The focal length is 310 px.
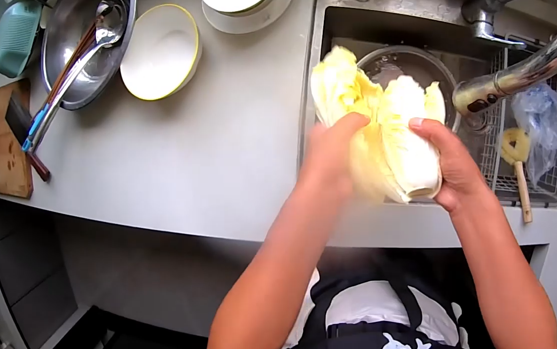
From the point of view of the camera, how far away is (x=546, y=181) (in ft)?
1.81

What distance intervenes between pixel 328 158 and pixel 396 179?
3.66 inches

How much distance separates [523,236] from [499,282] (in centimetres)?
41.8

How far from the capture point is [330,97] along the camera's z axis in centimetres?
36.9

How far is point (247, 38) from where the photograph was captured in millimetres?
550

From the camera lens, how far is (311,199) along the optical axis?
1.091 feet

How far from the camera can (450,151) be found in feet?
0.99

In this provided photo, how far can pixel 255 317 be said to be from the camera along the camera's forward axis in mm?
310

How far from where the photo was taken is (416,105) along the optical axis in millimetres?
340

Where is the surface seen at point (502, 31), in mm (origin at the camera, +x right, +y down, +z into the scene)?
(448, -316, 471)

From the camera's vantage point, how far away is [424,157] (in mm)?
325

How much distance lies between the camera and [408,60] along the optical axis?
2.259 feet

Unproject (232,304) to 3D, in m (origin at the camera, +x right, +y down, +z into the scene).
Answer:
(-0.058, 0.144, 0.326)

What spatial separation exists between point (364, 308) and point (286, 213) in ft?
0.70

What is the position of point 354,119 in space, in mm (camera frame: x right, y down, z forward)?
(90, -67, 360)
